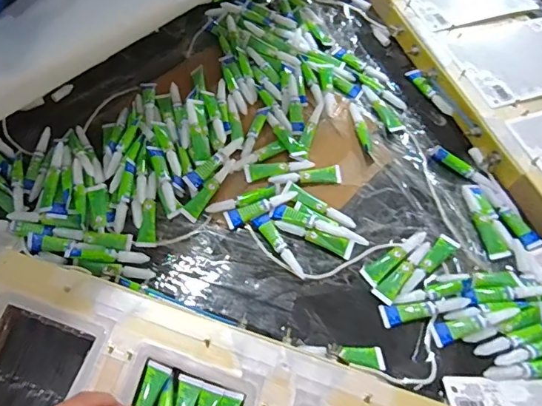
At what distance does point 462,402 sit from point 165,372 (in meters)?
0.259

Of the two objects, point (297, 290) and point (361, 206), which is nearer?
point (297, 290)

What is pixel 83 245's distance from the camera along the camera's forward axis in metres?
0.466

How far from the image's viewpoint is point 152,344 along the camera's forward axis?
1.340 feet

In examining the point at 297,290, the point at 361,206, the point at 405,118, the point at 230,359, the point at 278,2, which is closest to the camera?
the point at 230,359

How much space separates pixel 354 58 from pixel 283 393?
438 millimetres

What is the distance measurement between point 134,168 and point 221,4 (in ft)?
0.998

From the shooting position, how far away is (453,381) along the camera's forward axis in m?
0.470

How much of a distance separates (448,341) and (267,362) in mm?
178

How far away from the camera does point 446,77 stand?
2.002 ft

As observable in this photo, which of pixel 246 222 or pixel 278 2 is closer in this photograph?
pixel 246 222

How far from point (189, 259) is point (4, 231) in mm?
193

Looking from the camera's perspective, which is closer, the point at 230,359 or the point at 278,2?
the point at 230,359

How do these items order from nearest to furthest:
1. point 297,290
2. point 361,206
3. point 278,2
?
point 297,290
point 361,206
point 278,2

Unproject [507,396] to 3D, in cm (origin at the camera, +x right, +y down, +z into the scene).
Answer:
(20.1, 16.5, 46.8)

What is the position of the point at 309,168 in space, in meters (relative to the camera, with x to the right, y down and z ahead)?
(0.041, -0.040, 0.541)

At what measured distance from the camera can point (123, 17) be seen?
1.397ft

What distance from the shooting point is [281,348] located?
430 mm

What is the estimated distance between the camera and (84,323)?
406mm

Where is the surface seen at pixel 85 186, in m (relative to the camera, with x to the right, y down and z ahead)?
(-0.199, -0.017, 0.484)

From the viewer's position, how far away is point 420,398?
16.98 inches

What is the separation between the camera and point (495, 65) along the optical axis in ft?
2.029

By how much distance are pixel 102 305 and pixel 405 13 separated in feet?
1.781
